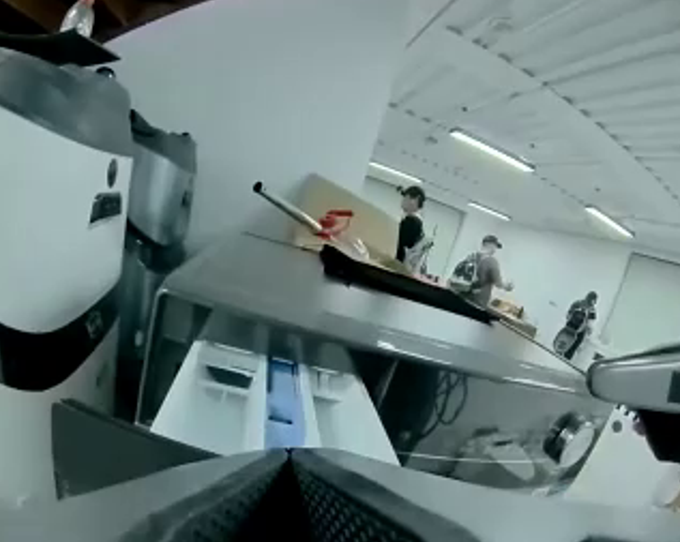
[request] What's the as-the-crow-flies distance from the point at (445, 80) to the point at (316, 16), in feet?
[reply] 6.3
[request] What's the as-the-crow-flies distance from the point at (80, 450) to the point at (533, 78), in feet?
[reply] 10.9
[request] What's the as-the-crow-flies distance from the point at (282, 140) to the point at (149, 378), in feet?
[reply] 5.0
